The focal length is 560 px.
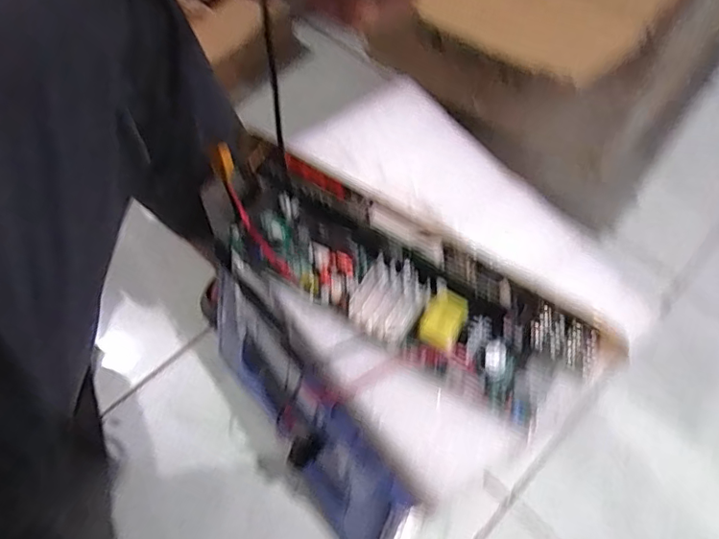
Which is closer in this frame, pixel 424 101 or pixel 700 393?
pixel 424 101

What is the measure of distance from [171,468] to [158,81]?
1.496 feet

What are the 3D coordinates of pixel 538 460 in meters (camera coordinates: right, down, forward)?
(0.203, 0.217, 0.631)

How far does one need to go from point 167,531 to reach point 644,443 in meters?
0.56

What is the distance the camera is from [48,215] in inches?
13.26

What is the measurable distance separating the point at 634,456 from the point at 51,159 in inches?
26.70

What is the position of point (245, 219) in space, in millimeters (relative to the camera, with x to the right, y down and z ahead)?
(-79, -35, 384)

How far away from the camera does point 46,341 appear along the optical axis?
391mm

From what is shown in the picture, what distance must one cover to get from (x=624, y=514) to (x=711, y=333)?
10.73 inches

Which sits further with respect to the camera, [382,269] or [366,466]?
[366,466]

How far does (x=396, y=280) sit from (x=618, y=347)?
5.48 inches

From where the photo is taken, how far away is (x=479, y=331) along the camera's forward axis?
13.56 inches

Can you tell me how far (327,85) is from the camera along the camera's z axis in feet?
3.34

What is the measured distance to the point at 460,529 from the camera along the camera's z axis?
0.60 metres

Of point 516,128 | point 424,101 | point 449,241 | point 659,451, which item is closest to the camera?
point 449,241

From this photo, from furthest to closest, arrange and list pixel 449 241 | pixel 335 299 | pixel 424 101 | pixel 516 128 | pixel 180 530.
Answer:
pixel 516 128 → pixel 180 530 → pixel 424 101 → pixel 335 299 → pixel 449 241

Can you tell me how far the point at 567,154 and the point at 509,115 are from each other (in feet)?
0.31

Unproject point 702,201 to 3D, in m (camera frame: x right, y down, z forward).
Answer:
(0.535, -0.106, 0.868)

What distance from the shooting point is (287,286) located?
389 millimetres

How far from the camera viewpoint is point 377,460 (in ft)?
1.28

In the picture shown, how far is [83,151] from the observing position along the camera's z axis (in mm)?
330

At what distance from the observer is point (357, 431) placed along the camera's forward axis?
0.39 m

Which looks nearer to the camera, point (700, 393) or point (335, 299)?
point (335, 299)
